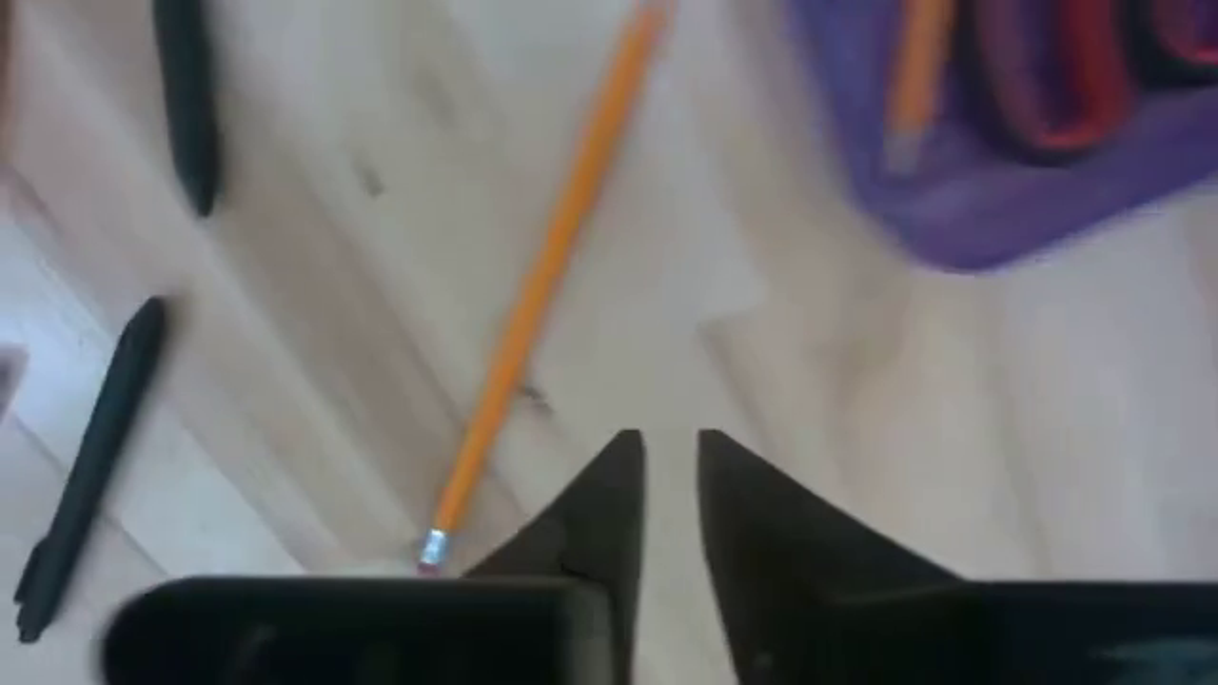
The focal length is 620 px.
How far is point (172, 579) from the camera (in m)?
0.212
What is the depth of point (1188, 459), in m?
0.188
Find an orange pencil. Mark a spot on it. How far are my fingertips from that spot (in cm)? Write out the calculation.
Where the fingertips would meet: at (672, 453), depth ≈ 10.9 cm
Orange pencil: at (920, 69), depth ≈ 14.5 cm
Ahead = object depth - fingertip depth = 14.5 - 10.9 = 3.6 cm
Right of the fingertips ≈ 6.2 cm
Down from the fingertips ≈ -8.4 cm
Straight-line distance = sqrt(ahead^2 + right^2 + down^2) = sqrt(3.6^2 + 6.2^2 + (-8.4)^2) = 11.0 cm
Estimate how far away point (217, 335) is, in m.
0.176
